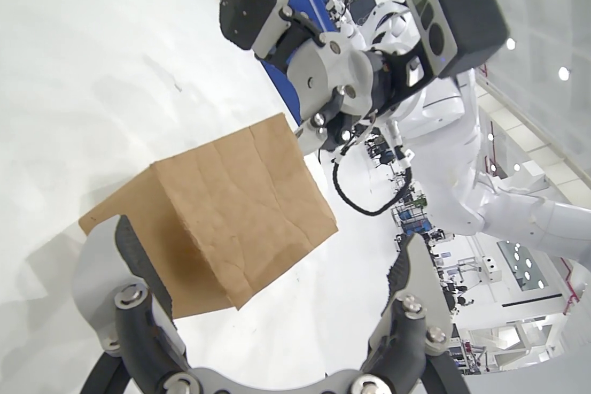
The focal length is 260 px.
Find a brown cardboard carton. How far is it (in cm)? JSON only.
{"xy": [222, 216], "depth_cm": 13.1}
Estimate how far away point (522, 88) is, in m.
5.014
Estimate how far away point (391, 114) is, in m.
0.248
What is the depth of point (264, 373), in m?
0.246
